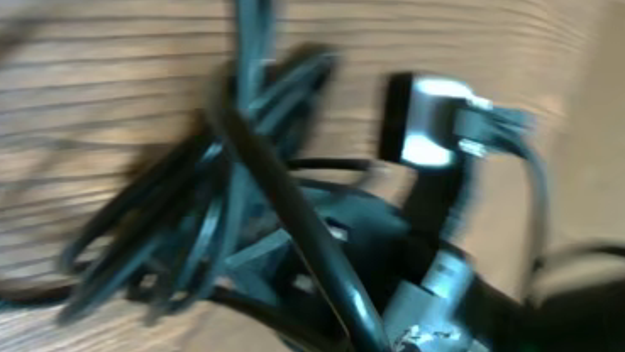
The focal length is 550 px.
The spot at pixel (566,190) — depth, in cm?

about 86.5 cm

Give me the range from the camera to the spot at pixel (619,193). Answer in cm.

about 81.7 cm

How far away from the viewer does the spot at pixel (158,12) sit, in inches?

about 7.8 in

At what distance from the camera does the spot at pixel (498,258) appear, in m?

about 0.849 m

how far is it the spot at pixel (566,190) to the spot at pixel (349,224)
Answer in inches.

about 30.2 in

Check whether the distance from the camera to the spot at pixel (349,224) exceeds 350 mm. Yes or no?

no

